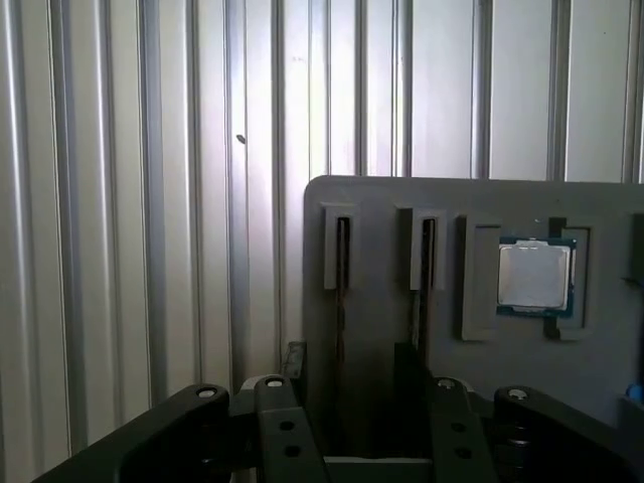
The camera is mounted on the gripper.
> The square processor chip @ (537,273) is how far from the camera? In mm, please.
Its depth is about 184 mm.
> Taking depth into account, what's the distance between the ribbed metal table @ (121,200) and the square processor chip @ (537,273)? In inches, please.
My estimate is 7.8 in.
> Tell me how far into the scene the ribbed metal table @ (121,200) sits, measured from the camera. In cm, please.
About 18.9 cm from the camera.
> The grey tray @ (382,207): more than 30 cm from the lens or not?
No
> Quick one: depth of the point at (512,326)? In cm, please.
The point at (512,326) sits about 19.4 cm away.
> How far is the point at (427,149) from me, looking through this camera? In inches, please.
I'd say 7.6 in.
